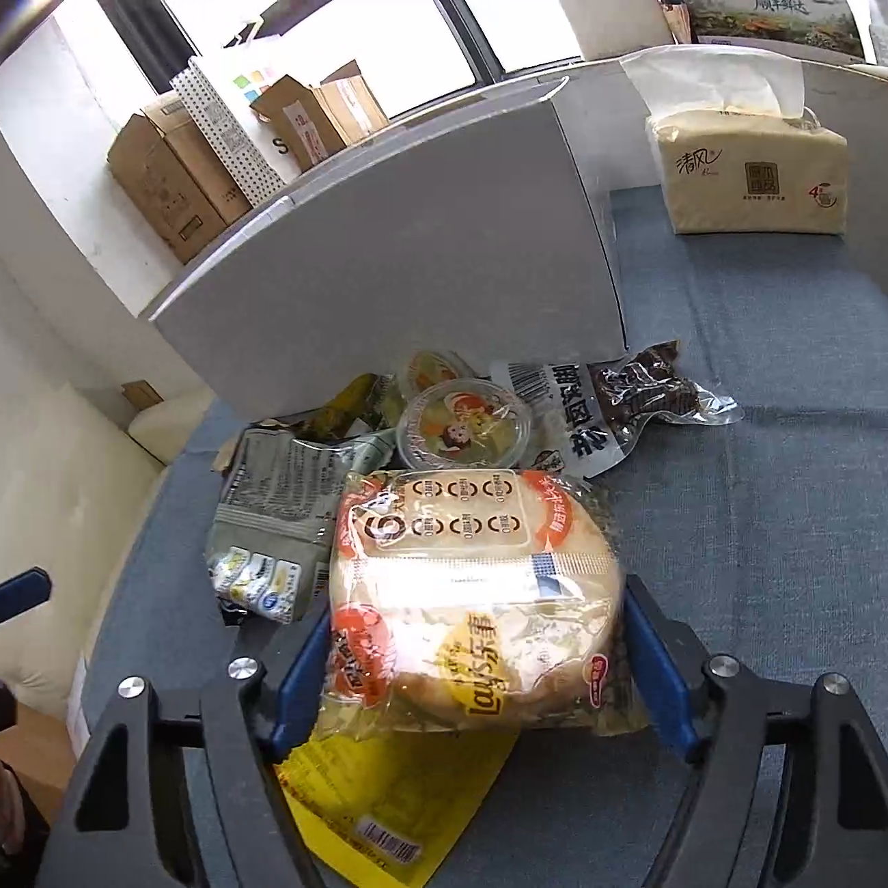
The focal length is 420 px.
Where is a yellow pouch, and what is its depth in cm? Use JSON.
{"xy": [393, 800], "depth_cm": 9.7}
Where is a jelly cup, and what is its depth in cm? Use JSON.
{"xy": [464, 427], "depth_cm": 15.0}
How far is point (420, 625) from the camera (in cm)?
9.0
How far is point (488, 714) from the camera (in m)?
0.08
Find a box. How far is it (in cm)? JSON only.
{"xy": [406, 274], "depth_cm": 16.4}
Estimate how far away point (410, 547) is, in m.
0.10
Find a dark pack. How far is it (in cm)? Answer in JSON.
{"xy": [625, 404], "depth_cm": 14.6}
